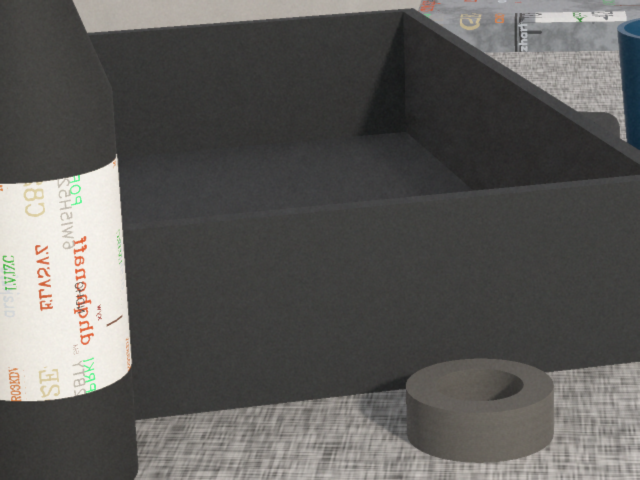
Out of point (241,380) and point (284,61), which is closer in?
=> Point (241,380)
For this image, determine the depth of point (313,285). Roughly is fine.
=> 28 in
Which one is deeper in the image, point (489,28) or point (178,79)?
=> Point (489,28)
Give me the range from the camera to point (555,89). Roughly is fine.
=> 49 in
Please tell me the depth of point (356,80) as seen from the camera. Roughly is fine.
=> 44 in
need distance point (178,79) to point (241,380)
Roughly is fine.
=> 16 in
